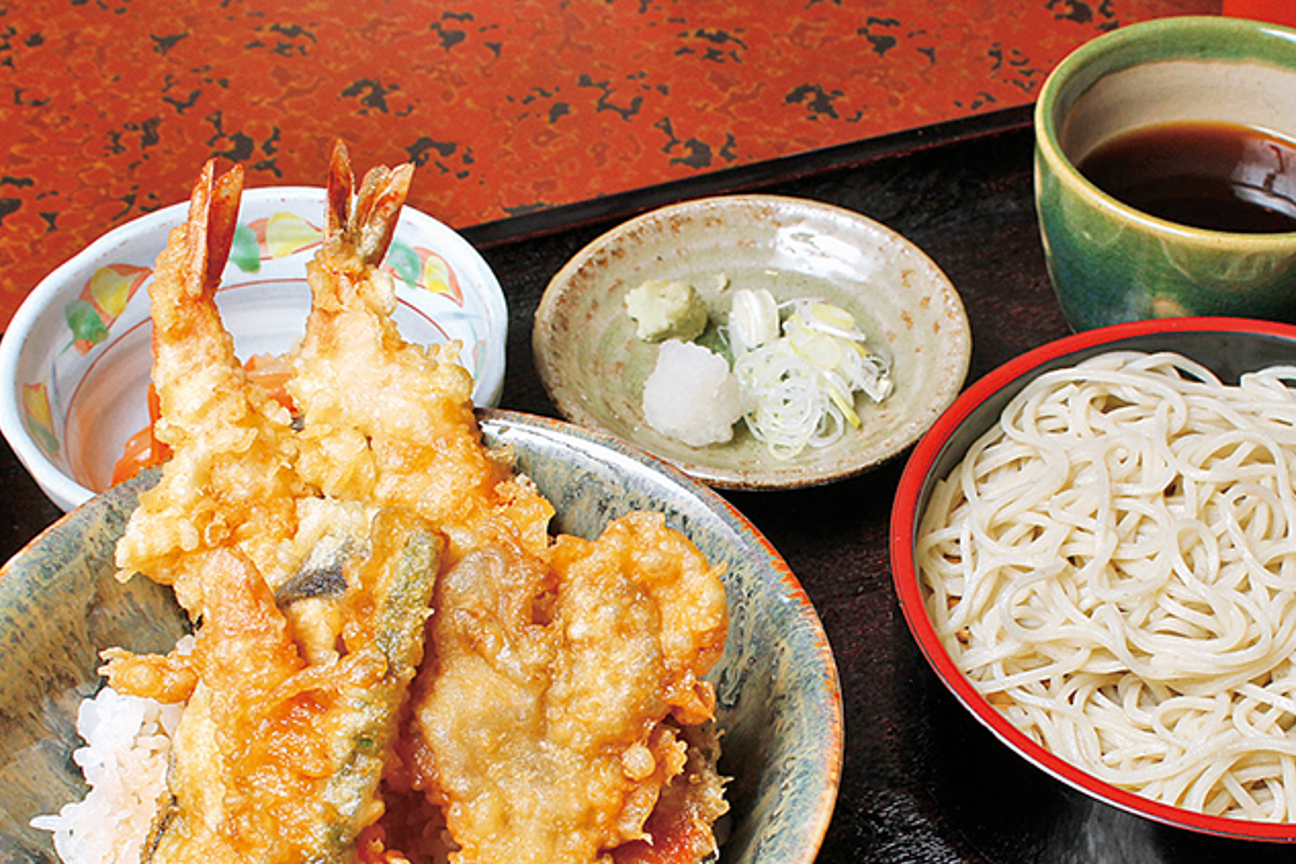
- what's the real distance the green glazed cup at (x=1243, y=95) to the spot at pixel (x=1243, y=586)
Say it as you would aloud.
- Fourteen centimetres.
- What's the distance between the ceramic bowl at (x=258, y=306) and the small side dish at (x=754, y=338)? Say it as you would aloud.
- Twelve centimetres.
- Between the green glazed cup and the spot at pixel (x=1243, y=586), what's closest to the camera?
- The spot at pixel (x=1243, y=586).
- Please identify which of the spot at pixel (x=656, y=832) and the spot at pixel (x=684, y=306) is nearest the camera.
- The spot at pixel (x=656, y=832).
